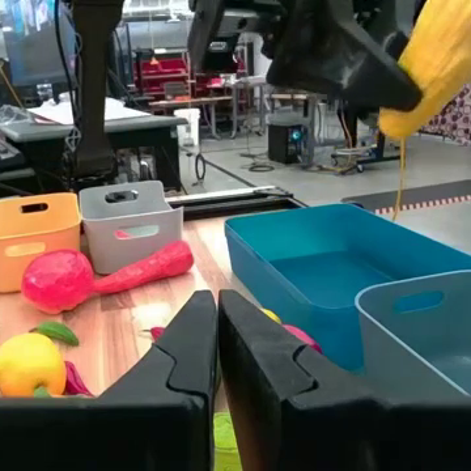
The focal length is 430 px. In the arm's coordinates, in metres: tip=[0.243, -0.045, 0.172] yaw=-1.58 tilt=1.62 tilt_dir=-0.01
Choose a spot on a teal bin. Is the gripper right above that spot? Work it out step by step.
Teal bin: at (453, 342)
Where the gripper would land: below the image
Gap right in the image ≈ 0.213 m
Gap up in the image ≈ 0.218 m
Image right, in the arm's axes = (cos(yaw), sin(yaw)) = (cos(-1.58), sin(-1.58)) = (-0.009, -1.000)
Image up, in the arm's axes = (-sin(yaw), cos(yaw)) = (1.000, -0.009)
Move = gap right * image right + gap up * image up = 0.213 * (-0.009, -1.000) + 0.218 * (1.000, -0.009) = (0.216, -0.215) m
New position = tip + move = (0.243, -0.045) + (0.216, -0.215) = (0.459, -0.260) m
Distance to move = sqrt(0.216^2 + (-0.215)^2) = 0.305 m
Lined up (within 0.02 m)? 0.305 >= 0.02, so no
